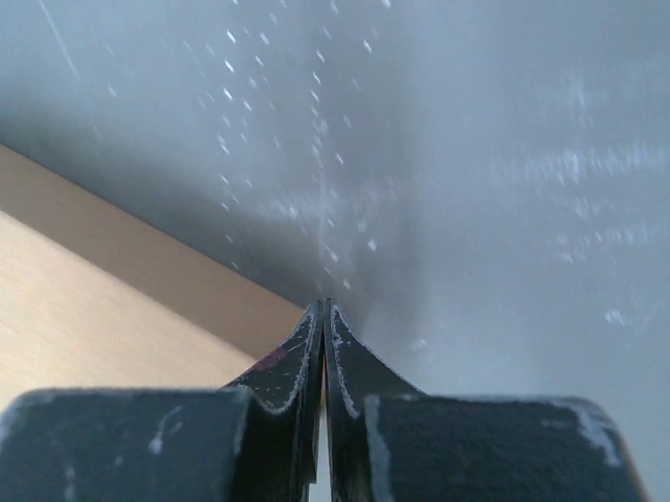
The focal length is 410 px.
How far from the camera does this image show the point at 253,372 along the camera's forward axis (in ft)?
0.28

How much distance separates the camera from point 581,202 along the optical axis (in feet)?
0.51

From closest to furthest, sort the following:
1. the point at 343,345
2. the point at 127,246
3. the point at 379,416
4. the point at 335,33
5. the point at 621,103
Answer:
1. the point at 379,416
2. the point at 343,345
3. the point at 621,103
4. the point at 335,33
5. the point at 127,246

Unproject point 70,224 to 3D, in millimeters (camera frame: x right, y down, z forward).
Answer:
(-119, -14, 183)

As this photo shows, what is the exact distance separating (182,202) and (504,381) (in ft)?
0.57

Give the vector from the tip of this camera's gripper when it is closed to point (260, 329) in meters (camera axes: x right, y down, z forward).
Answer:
(-0.028, 0.012, 0.025)

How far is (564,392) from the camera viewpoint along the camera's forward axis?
17.5 centimetres

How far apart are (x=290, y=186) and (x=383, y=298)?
2.62 inches

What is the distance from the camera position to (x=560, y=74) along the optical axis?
0.15 metres

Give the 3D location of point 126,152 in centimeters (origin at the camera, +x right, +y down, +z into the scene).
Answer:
(-10.7, -5.2, 20.8)

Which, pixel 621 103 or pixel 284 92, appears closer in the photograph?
pixel 621 103

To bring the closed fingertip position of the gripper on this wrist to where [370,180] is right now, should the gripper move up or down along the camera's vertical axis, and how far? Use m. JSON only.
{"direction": "up", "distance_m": 0.052}

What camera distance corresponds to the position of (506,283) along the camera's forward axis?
0.17 meters

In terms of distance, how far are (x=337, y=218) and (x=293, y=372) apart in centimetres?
10.7

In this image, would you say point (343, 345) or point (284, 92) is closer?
point (343, 345)

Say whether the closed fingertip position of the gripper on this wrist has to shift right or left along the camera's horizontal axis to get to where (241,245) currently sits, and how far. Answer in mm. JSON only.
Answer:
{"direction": "left", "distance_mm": 42}

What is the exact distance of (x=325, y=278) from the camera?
19.4 centimetres

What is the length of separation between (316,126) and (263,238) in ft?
0.19

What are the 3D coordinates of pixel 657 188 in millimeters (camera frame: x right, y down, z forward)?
(116, -24, 146)

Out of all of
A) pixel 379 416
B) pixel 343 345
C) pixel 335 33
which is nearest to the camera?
pixel 379 416

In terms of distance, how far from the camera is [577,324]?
0.17 meters

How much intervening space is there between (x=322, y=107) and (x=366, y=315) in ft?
0.31

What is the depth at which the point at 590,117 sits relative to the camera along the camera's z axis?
0.481 ft

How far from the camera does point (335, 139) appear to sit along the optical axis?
176mm

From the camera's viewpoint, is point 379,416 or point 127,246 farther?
point 127,246

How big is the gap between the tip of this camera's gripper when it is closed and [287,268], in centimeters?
5.5

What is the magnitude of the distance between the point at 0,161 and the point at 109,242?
85mm
